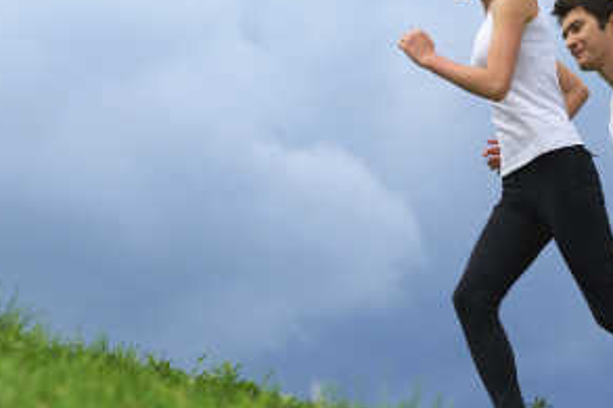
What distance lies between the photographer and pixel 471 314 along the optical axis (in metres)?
15.8

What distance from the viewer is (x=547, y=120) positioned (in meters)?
15.4

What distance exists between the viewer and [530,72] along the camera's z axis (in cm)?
1553

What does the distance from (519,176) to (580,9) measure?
140 centimetres

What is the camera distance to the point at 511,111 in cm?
1546

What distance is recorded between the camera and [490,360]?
1592cm

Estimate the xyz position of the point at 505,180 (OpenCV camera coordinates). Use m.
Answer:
(1.17, -0.14, 15.95)

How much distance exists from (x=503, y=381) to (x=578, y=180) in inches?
56.3

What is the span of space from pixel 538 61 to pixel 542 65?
1.5 inches

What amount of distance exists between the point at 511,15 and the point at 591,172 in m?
1.00

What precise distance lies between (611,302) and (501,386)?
2.94ft

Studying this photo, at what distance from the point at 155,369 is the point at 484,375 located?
2224 millimetres

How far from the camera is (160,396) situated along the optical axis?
13.0m

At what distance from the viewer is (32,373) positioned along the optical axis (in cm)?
1309

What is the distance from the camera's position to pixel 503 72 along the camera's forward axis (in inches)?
593

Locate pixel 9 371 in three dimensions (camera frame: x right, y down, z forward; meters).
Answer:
(-1.37, 0.77, 12.43)

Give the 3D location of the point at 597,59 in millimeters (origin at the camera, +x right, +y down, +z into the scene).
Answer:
(1767, -877, 16481)

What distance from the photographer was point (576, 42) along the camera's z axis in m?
16.4
